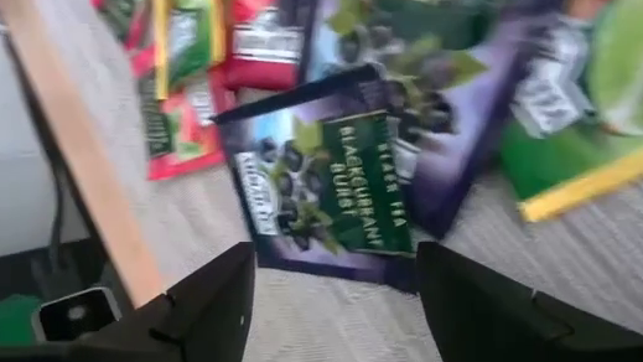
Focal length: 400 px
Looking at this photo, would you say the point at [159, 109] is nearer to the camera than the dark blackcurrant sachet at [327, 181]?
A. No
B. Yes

A

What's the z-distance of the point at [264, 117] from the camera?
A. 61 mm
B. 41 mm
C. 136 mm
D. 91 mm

C

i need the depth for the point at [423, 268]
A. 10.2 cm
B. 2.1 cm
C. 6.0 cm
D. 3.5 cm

A

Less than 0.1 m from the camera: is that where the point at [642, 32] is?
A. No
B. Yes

B

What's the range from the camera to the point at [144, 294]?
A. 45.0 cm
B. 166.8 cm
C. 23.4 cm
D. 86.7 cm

C

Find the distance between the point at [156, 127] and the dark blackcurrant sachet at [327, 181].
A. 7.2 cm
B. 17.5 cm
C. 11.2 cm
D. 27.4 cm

C

